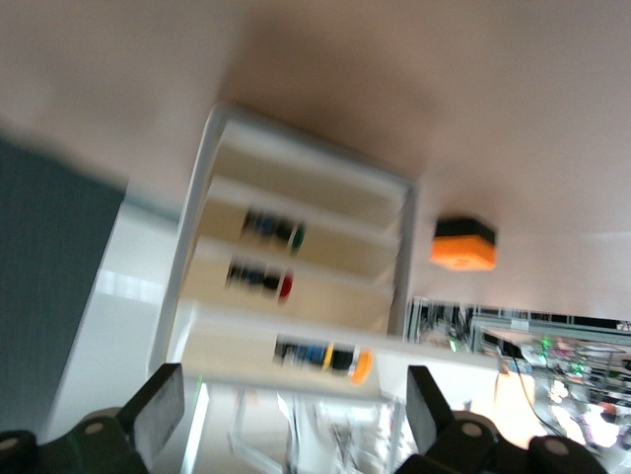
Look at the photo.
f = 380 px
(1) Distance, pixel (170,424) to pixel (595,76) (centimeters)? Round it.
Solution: 35
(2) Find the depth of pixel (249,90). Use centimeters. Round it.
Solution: 38
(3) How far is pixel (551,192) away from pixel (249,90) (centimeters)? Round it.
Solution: 37
